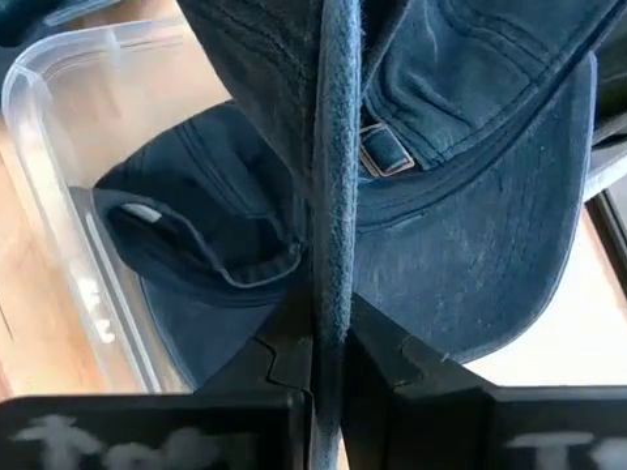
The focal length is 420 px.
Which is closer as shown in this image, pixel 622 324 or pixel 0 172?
pixel 0 172

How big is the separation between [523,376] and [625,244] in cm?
21.9

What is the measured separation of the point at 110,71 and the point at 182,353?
0.223m

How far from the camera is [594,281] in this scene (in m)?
0.496

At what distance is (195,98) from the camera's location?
34.6 cm

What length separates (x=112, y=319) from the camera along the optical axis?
0.939 ft

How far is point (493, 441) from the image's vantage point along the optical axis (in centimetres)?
3.7

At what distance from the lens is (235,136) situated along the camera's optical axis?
289 millimetres

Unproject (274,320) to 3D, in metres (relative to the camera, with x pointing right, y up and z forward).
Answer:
(-0.008, -0.017, 0.082)

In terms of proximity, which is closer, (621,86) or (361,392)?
(361,392)

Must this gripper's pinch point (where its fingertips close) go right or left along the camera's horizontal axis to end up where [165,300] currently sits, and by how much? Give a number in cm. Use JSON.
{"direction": "left", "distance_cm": 10.4}

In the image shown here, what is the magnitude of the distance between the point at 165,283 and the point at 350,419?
0.224 metres

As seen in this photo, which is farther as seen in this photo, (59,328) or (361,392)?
(59,328)

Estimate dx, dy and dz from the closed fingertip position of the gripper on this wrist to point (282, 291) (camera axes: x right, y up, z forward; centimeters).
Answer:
(-2.7, -2.3, 20.5)

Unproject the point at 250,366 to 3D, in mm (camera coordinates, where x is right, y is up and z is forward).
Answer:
(-10, -20, 65)

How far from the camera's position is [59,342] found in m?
0.276

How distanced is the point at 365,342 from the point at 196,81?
0.330 metres

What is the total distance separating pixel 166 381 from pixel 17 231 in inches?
5.77

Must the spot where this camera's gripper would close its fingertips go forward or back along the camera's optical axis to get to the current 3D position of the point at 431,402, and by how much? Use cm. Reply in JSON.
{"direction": "back", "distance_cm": 5.9}

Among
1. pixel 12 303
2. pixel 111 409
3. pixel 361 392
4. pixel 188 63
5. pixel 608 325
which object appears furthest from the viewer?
pixel 608 325

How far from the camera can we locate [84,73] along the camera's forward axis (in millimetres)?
313

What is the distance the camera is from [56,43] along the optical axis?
0.582 feet

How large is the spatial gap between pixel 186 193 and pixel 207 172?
2.0 centimetres

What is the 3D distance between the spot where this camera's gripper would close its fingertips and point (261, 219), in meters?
0.200

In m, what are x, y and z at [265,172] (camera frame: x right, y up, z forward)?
(-0.034, 0.043, 0.297)

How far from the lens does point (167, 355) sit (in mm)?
294

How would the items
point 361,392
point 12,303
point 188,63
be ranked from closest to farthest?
point 361,392
point 12,303
point 188,63
